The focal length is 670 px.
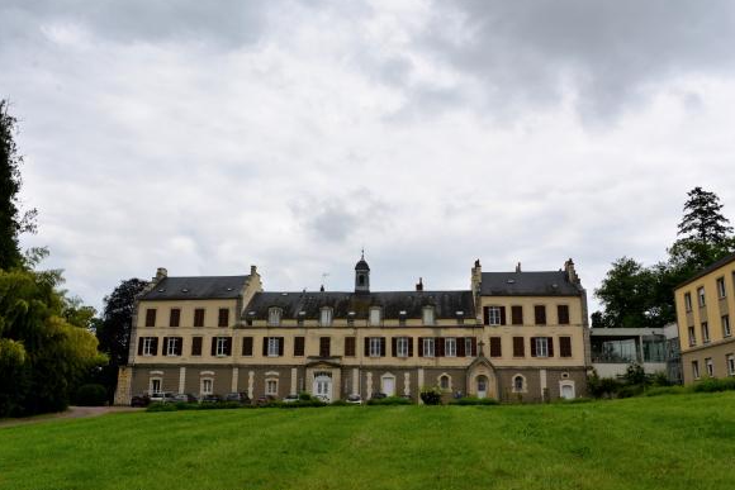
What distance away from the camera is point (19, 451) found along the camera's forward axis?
582 inches

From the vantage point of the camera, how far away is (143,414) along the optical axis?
26.2m

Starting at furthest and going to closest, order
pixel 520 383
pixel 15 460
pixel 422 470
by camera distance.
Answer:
pixel 520 383, pixel 15 460, pixel 422 470

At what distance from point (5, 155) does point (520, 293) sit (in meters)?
35.3

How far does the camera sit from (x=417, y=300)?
51970 millimetres

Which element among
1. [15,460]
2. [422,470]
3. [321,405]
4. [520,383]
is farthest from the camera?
[520,383]

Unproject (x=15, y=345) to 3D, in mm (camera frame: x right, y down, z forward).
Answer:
(-15627, 4454, 29605)

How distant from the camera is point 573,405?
2331 centimetres

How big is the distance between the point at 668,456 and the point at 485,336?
125 feet

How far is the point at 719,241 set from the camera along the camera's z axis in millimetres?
62281

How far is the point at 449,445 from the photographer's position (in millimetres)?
13495

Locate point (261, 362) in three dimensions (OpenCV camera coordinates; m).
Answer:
(-7.96, 8.87, 50.32)

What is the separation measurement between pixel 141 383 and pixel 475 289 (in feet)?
86.5

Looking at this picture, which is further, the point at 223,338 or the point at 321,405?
the point at 223,338

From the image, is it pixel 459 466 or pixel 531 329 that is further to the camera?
pixel 531 329

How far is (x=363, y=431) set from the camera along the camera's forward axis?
16.5 m

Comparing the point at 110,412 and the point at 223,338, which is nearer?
the point at 110,412

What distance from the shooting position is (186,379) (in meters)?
50.7

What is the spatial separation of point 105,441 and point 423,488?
9.37m

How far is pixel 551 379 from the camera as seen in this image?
157ft

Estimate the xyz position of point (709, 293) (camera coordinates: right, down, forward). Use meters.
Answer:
(20.07, 2.84, 39.62)

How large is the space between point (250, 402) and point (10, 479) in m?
32.6

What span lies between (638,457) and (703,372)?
3330cm
